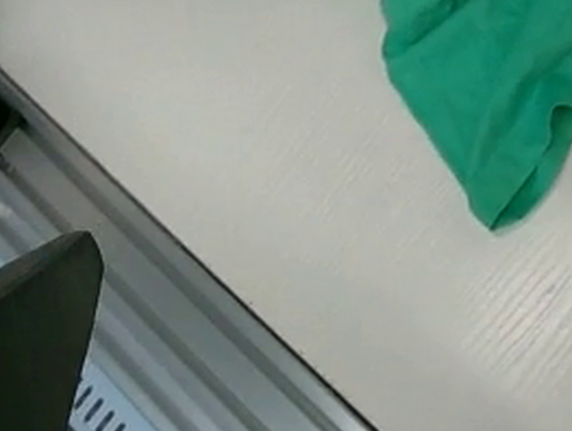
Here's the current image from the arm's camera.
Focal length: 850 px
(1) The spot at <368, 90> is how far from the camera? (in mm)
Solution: 527 mm.
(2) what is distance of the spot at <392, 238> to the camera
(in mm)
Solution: 504 mm.
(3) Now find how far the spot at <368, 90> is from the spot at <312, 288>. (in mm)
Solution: 127 mm.
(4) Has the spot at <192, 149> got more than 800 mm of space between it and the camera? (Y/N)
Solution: N.
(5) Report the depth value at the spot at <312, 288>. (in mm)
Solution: 517 mm.
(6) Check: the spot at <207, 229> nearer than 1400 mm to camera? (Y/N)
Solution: Y.
